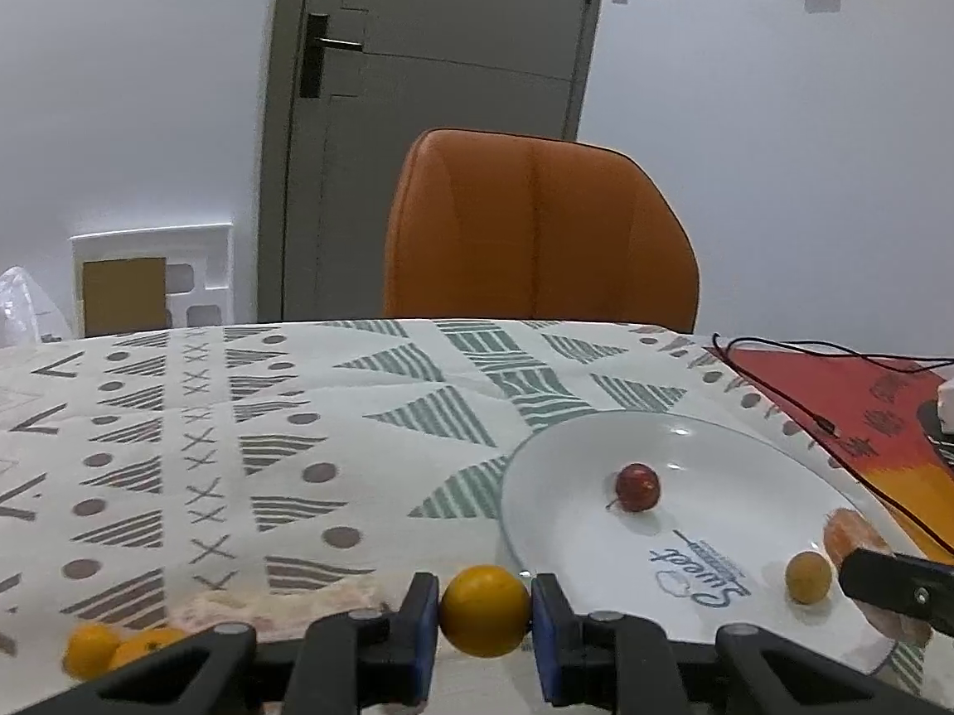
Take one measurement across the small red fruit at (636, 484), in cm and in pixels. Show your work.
True size ≈ 2.7 cm
Edges: (635, 514), (638, 462)
Size in the image = √((638 − 635)² + (514 − 462)²) = 52 px
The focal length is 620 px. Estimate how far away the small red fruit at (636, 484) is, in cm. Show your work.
Depth = focal length × true size / size in the image = 620 × 2.7 / 52 = 32.2 cm
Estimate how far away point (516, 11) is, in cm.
139.8
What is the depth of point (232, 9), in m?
1.159
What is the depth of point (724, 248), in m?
1.187
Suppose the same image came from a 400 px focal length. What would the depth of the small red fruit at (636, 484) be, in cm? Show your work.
Depth = focal length × true size / size in the image = 400 × 2.7 / 52 = 20.8 cm
